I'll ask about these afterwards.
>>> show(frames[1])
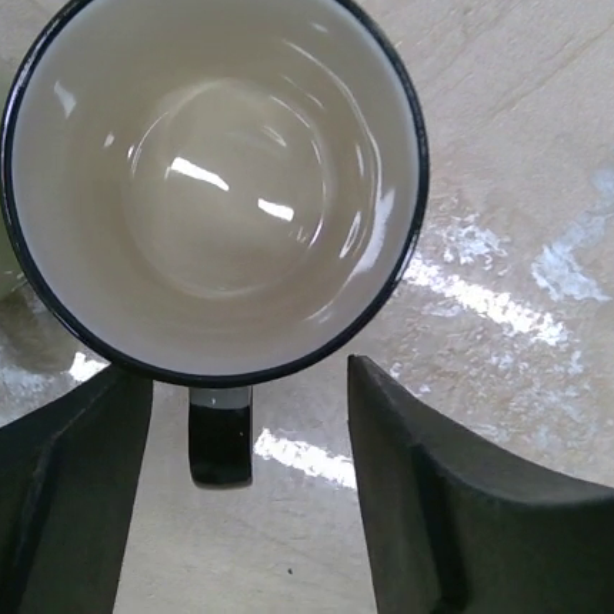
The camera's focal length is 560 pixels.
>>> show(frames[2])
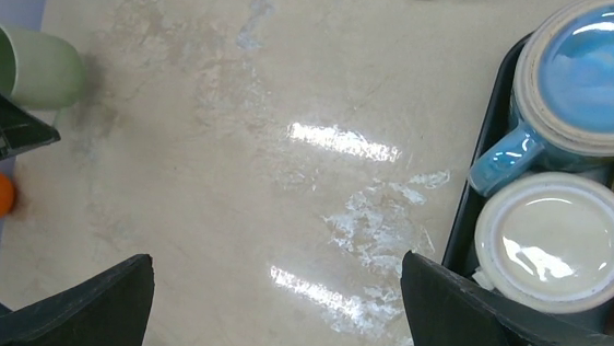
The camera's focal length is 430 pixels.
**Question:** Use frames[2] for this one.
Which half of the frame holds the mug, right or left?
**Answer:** left

